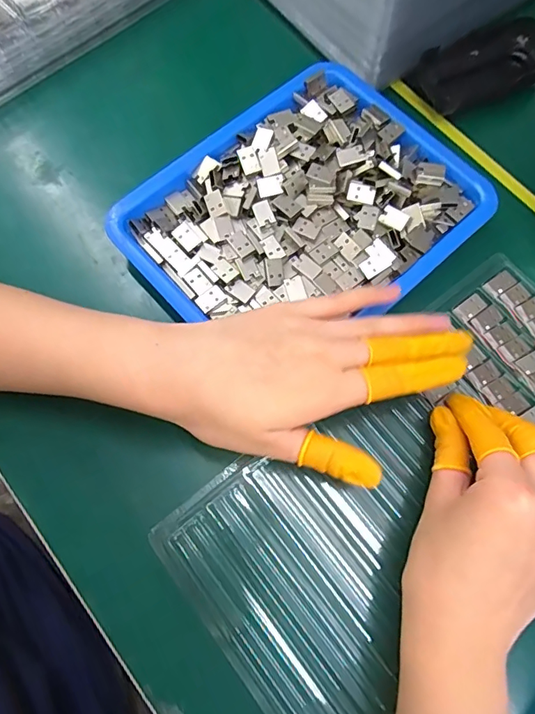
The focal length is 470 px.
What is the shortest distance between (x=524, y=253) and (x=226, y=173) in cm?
22.8

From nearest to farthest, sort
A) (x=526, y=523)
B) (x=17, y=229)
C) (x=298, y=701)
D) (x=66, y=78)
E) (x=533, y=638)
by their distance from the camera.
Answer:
(x=526, y=523), (x=298, y=701), (x=533, y=638), (x=17, y=229), (x=66, y=78)

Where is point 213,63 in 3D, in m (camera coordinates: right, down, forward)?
(-0.046, -0.250, 0.403)

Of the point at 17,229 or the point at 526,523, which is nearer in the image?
the point at 526,523

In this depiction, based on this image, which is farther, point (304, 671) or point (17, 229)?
point (17, 229)

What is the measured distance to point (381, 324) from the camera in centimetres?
26.8

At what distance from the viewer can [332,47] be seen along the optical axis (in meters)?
0.366

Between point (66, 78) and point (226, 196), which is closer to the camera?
point (226, 196)

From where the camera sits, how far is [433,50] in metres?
0.357

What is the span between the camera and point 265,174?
1.050 ft

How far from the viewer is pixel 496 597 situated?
0.692 ft

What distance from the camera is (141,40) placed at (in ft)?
1.295

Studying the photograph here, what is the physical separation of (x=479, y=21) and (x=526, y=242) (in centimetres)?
17.4

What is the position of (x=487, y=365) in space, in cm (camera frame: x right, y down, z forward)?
(14.0, 0.5, 30.0)

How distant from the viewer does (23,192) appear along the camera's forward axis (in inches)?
13.66

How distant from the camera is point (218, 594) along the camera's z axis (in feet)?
0.888

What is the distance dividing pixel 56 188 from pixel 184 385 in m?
0.211

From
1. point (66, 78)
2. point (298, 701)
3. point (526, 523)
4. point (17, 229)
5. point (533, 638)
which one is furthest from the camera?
point (66, 78)

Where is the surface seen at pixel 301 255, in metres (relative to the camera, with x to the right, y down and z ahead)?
(0.023, -0.068, 0.317)

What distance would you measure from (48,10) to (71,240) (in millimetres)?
187

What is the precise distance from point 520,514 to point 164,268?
0.240m

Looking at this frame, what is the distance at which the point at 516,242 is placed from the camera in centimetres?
35.5

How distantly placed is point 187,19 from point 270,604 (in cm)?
45.6
